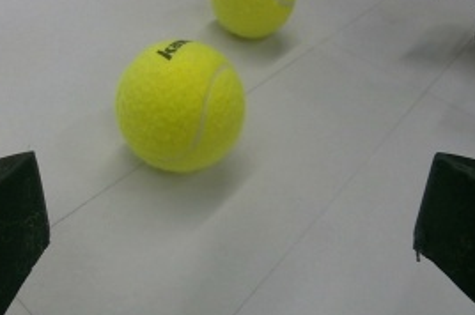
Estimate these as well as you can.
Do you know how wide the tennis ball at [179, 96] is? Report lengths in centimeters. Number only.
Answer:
6.1
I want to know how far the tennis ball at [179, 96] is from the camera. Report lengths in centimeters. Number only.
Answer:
16.9
